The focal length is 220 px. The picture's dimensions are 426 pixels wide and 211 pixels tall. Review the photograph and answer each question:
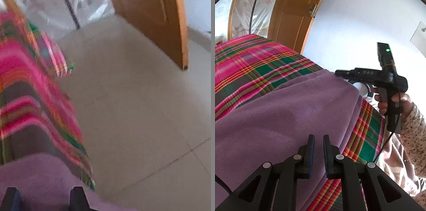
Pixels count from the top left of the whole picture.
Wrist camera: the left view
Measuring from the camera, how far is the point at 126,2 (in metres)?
1.571

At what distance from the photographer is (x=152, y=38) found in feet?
4.784

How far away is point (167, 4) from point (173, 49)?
11.02 inches

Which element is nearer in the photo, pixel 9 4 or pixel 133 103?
pixel 133 103

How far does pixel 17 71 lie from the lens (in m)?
0.247

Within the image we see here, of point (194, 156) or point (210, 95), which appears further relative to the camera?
point (210, 95)

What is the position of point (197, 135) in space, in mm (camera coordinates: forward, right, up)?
(913, 422, -118)

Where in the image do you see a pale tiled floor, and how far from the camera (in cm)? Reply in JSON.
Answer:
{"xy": [154, 118], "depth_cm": 103.1}

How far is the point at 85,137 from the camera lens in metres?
1.041

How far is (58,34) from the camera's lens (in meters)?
1.838

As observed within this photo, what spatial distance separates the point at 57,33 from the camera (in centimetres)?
182.9

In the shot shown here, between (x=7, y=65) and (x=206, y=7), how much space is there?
1268 mm

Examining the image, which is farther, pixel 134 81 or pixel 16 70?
pixel 134 81

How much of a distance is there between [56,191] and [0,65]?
0.710 ft

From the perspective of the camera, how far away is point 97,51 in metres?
1.546

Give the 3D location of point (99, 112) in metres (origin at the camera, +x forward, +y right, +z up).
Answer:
(1.136, -0.030, -0.036)

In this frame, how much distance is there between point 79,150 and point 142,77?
39.61 inches

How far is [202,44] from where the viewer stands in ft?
4.316
